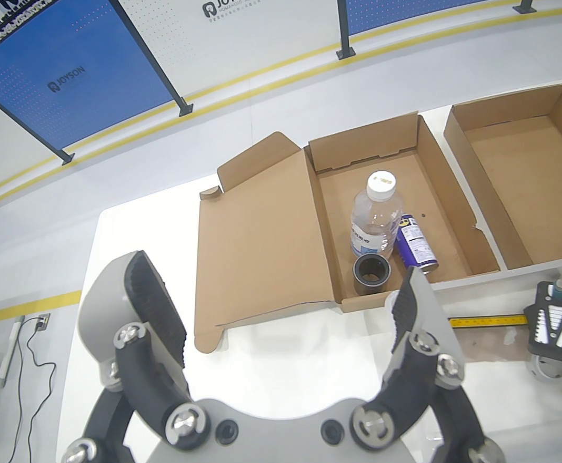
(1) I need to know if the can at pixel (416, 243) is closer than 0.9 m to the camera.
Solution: yes
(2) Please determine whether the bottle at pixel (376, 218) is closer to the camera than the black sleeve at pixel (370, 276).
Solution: yes
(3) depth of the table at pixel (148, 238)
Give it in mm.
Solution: 597 mm or so.
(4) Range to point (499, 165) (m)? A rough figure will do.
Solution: 0.44 m from the camera.
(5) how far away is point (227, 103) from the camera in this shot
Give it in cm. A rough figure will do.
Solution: 229 cm or so.
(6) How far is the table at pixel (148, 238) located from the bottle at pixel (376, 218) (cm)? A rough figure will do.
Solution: I'd say 52 cm.
